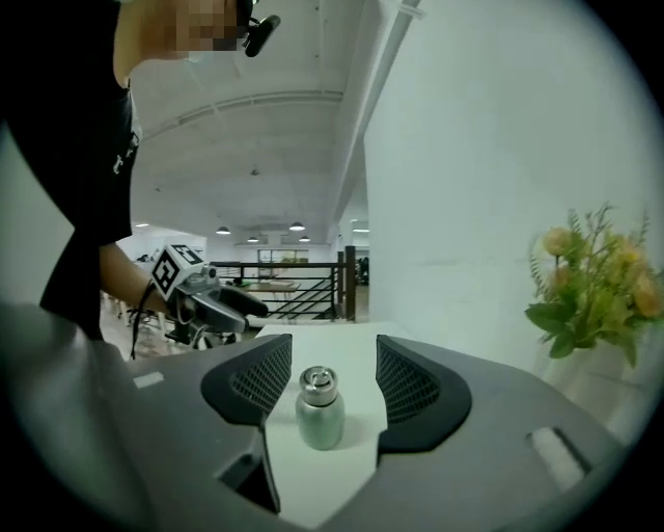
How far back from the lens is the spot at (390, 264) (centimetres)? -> About 77.0 cm from the camera.
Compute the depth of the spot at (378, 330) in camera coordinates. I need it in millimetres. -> It's roughly 603 mm from the lens.
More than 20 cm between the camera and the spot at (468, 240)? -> Yes
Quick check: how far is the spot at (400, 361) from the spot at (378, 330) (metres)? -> 0.609 m or so.
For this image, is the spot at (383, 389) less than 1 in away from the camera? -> No
